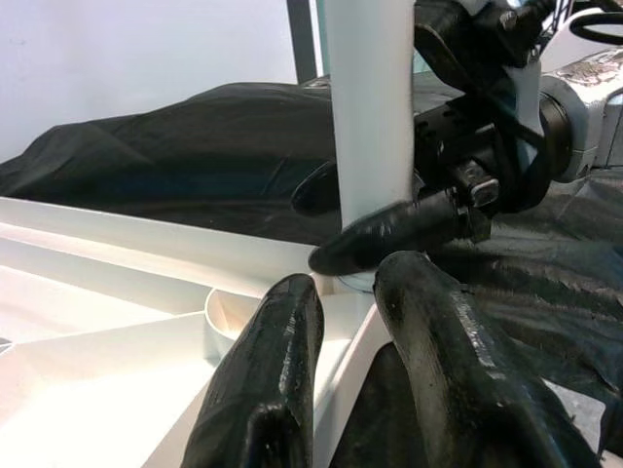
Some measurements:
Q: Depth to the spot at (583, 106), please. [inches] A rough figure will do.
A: 7 inches
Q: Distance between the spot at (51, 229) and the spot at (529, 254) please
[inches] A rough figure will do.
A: 15 inches
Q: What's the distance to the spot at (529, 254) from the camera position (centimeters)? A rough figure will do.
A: 23 centimeters
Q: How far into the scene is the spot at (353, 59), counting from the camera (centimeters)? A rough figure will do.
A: 15 centimeters
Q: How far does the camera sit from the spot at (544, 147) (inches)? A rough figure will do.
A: 7 inches
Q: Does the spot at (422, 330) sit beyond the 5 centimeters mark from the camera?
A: Yes
